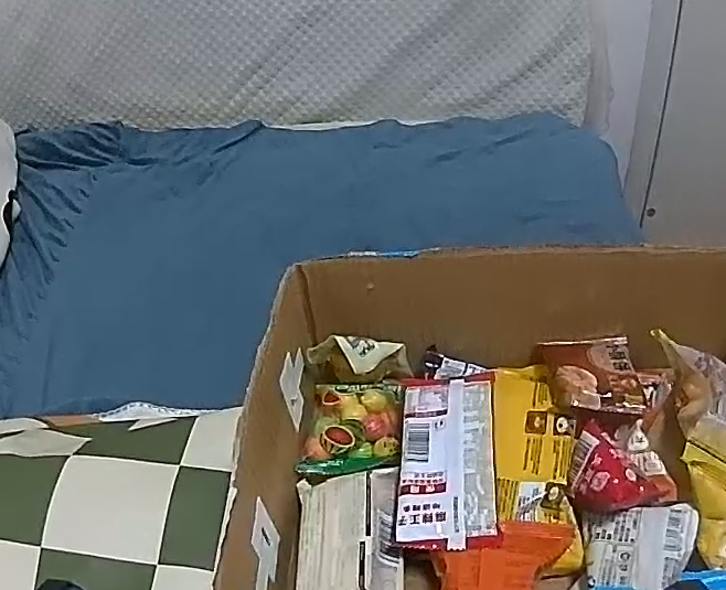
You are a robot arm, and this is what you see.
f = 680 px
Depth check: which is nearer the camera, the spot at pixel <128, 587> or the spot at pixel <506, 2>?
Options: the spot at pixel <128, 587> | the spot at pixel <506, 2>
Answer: the spot at pixel <128, 587>
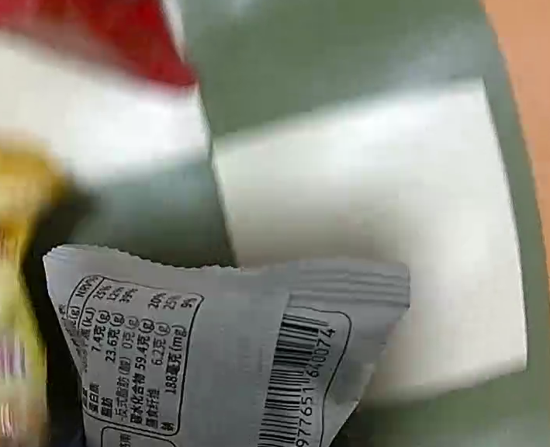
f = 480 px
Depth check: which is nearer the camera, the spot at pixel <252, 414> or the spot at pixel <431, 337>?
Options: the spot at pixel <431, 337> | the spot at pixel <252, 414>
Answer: the spot at pixel <252, 414>
